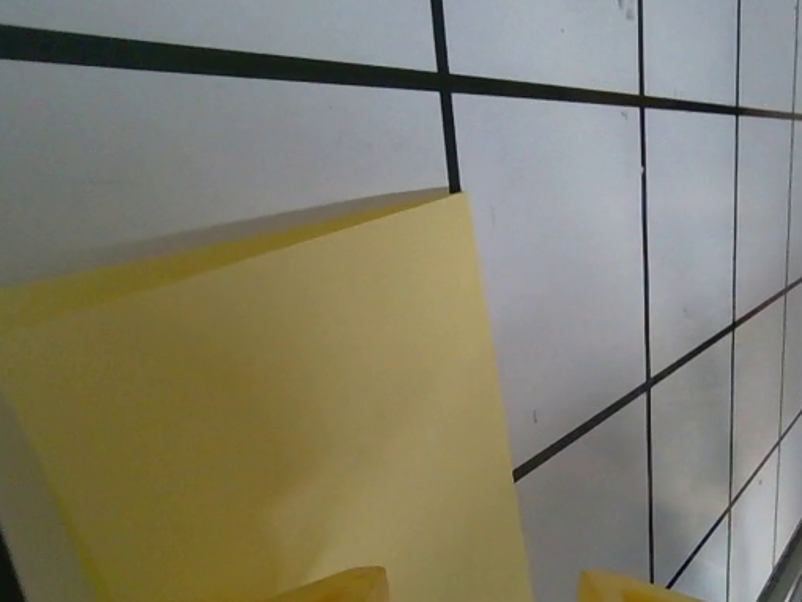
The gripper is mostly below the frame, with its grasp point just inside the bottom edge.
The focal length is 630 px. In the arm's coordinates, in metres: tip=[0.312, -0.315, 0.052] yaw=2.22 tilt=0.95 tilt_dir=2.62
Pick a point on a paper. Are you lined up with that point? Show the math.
Paper: pixel (285, 432)
Going straight down, the gripper lands at: (309, 533)
Gap right in the image ~ -0.003 m
Gap up in the image ~ 0.020 m
Image right, in the arm's axes = (cos(yaw), sin(yaw)) = (cos(2.22), sin(2.22)) = (-0.605, 0.797)
Image up, in the arm's axes = (-sin(yaw), cos(yaw)) = (-0.797, -0.605)
Move = gap right * image right + gap up * image up = -0.003 * (-0.605, 0.797) + 0.020 * (-0.797, -0.605) = (-0.014, -0.014) m
Target = tip + move = (0.312, -0.315) + (-0.014, -0.014) = (0.298, -0.329) m
Length of the move = sqrt((-0.014)**2 + (-0.014)**2) = 0.01980 m
Lined up (within 0.02 m)? 0.01980 < 0.02, so yes
